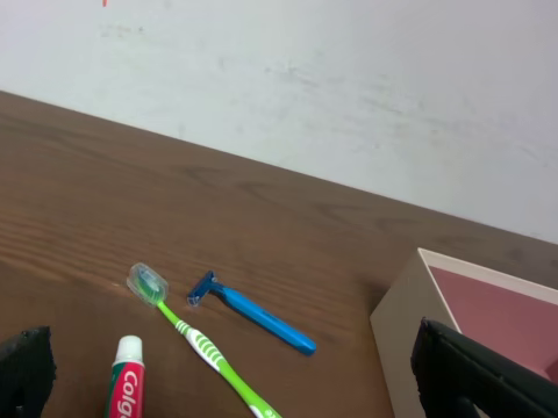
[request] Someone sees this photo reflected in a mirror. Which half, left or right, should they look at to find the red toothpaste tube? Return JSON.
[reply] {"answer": "right"}
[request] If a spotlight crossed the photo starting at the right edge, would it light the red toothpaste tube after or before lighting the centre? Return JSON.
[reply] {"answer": "after"}
